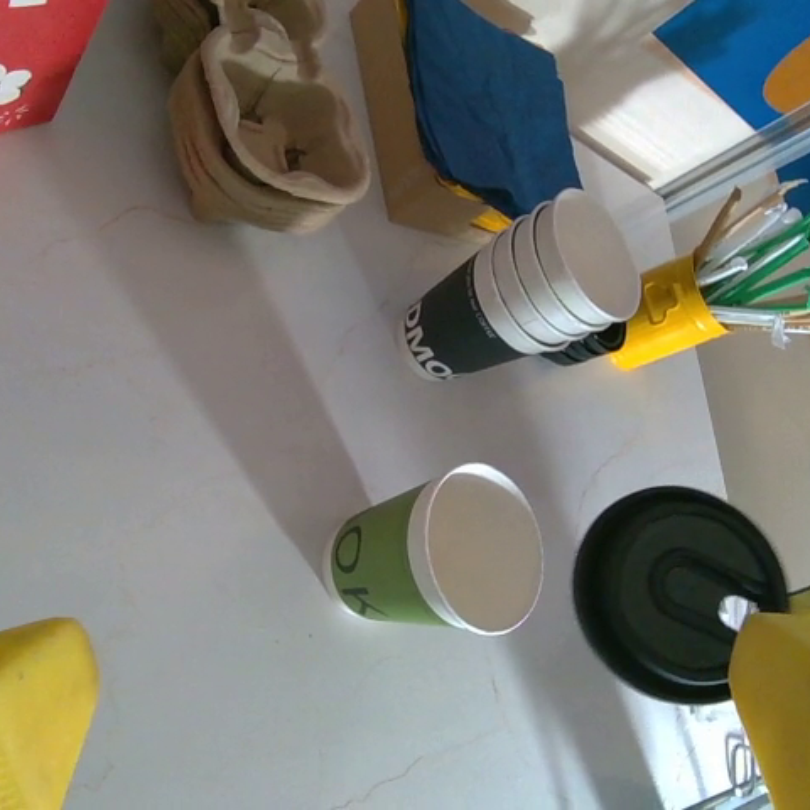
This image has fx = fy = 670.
Which sideways nudge to the lid at (x=660, y=561) is the risky one with the cup at (x=446, y=552) nearby, left or right from the camera's view? Answer in JSON. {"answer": "left"}
Which direction, as seen by the camera, would carry the lid at (x=660, y=561) away from the cup at (x=446, y=552) rather than toward it: right or left? Answer in JSON. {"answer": "right"}
